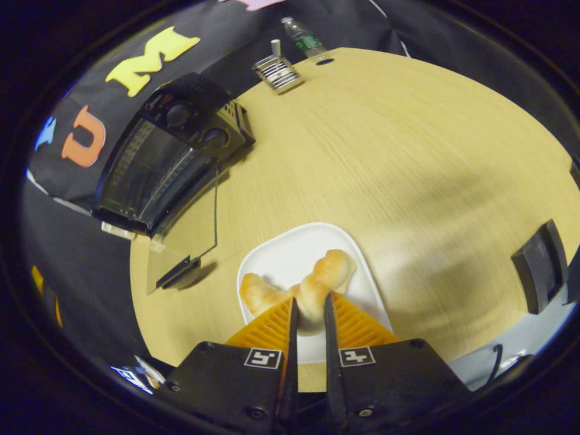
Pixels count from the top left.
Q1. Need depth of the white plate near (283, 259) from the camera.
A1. 0.187 m

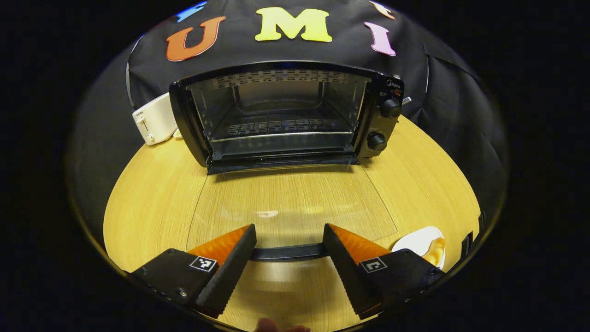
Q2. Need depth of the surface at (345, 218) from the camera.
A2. 0.176 m

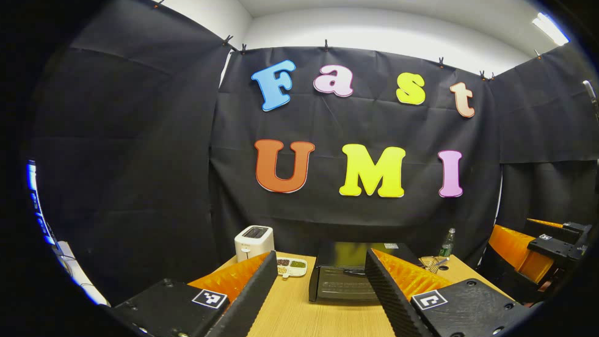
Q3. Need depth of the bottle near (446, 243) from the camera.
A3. 0.581 m

